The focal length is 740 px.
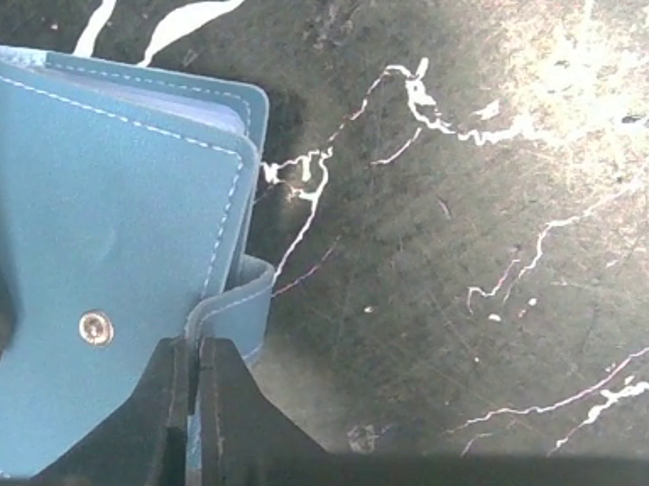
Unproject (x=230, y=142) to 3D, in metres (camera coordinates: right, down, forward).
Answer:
(-0.019, -0.020, 0.147)

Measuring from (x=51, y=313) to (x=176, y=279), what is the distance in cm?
3.3

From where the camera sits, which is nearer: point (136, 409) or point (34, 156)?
point (136, 409)

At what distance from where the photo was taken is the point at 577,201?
174 mm

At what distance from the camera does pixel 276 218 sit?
182 millimetres

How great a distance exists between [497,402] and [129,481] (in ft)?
0.429

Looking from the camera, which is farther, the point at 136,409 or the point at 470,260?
the point at 470,260

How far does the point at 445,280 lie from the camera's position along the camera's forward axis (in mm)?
182

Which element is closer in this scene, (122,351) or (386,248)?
(122,351)

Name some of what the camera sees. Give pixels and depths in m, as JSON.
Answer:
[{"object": "card holder", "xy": [80, 235], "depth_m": 0.156}]

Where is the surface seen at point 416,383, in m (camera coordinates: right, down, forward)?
(0.022, 0.035, 0.189)

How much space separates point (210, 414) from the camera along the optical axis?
0.325 ft

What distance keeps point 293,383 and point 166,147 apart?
0.249ft

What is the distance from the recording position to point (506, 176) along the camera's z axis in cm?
17.4

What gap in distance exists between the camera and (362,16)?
0.554 feet

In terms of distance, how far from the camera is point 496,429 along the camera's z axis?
189mm

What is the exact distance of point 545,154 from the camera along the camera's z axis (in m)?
0.172
